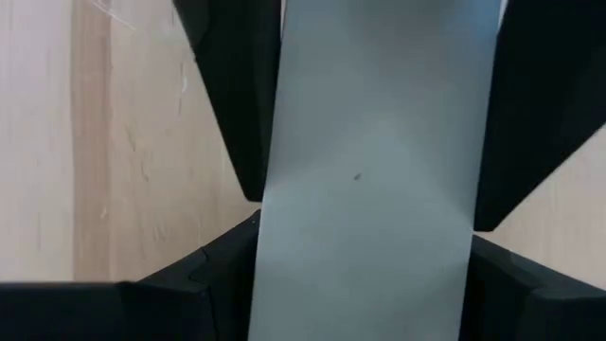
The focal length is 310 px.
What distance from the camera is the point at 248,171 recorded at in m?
0.077

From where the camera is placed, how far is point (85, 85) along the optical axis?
109 mm

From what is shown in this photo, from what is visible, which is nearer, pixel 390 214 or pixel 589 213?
pixel 390 214

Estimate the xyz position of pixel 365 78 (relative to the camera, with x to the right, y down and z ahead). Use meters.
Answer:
(0.015, -0.024, 0.077)

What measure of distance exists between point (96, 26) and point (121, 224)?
72 millimetres

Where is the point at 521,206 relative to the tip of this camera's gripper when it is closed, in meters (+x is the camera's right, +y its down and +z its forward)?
(0.074, -0.006, 0.009)

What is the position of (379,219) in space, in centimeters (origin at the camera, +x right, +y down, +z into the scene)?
(1.9, 1.2, 7.7)

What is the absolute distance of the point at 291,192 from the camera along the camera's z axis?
0.079 meters

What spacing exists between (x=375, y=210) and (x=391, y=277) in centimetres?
1.7

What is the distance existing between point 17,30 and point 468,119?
15.0cm

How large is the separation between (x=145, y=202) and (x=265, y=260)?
0.204 ft

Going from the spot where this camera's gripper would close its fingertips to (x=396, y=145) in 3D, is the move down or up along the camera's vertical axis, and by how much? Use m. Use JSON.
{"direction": "up", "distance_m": 0.026}

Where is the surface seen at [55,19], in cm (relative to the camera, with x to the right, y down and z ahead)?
(-8.8, -5.4, 10.7)

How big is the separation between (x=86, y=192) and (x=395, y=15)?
0.391ft

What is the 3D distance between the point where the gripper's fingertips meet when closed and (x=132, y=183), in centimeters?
7.6

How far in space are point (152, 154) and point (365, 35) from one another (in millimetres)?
84

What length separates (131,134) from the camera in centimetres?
11.1

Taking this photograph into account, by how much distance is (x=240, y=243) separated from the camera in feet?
0.256

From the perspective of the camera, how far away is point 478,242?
7.9 cm

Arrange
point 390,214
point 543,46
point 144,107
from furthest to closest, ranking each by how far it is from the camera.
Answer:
point 144,107 → point 390,214 → point 543,46

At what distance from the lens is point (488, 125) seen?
0.227 ft

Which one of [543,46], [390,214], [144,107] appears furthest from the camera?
[144,107]

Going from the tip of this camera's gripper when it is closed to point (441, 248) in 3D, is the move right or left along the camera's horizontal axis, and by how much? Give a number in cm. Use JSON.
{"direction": "right", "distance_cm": 2.4}

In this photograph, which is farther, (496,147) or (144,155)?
(144,155)

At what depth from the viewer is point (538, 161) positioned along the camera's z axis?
0.062 meters

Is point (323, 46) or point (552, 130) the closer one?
point (552, 130)

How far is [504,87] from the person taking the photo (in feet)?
0.203
